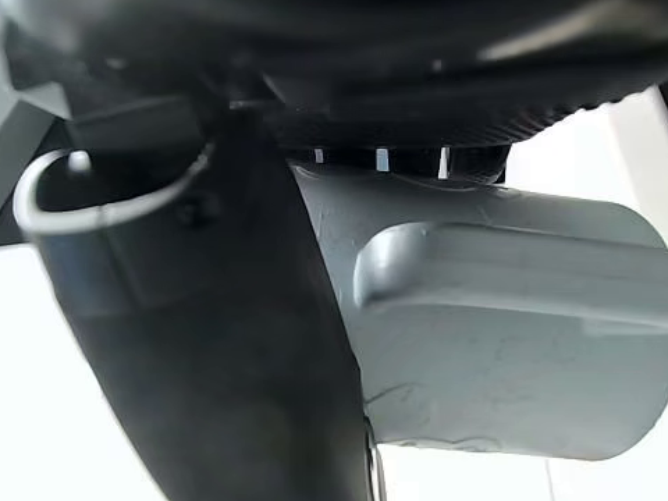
### What's the z-distance of the surface at [430, 283] from the camera in centimeters? Answer in JSON.
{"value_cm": 6.2}

### What's the z-distance of the surface at [331, 256] from the camera in centimeters? Answer in JSON.
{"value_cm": 7.3}

### What's the z-distance of the surface at [433, 355] from the camera in centimeters? Answer in JSON.
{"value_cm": 6.8}

### What's the z-distance of the surface at [305, 347] from the camera in centimeters? Answer in JSON.
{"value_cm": 5.8}

### What's the z-distance of the surface at [590, 259] from the camera in centimeters? Answer in JSON.
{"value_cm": 6.5}

